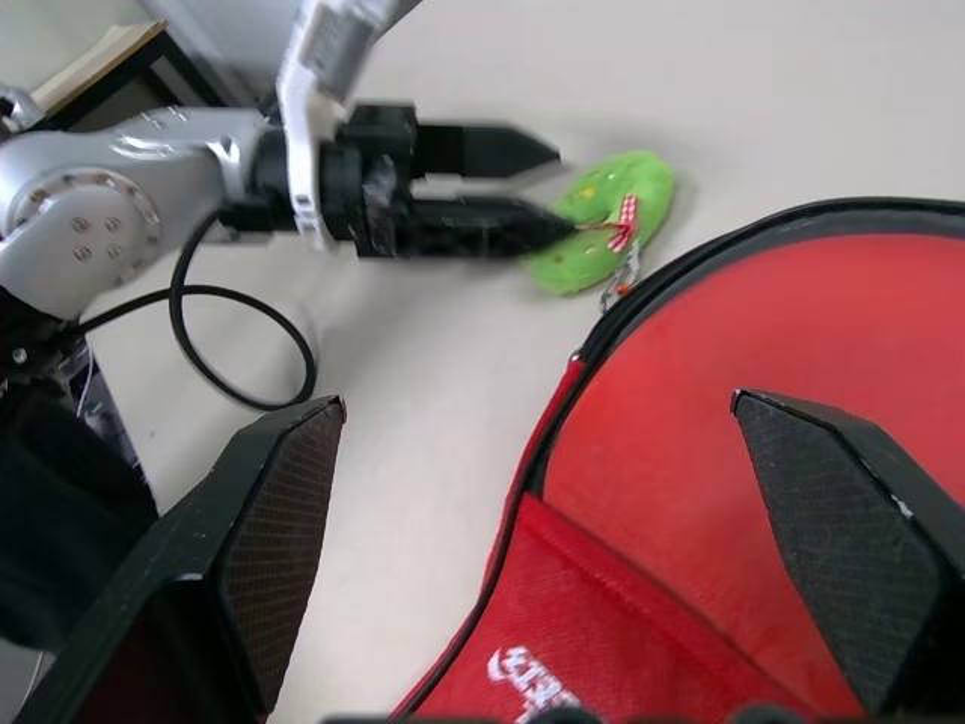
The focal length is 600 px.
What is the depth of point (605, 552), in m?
0.177
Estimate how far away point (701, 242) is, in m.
0.242
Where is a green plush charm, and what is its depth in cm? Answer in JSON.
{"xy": [618, 199], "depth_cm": 26.4}
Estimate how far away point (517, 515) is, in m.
0.200
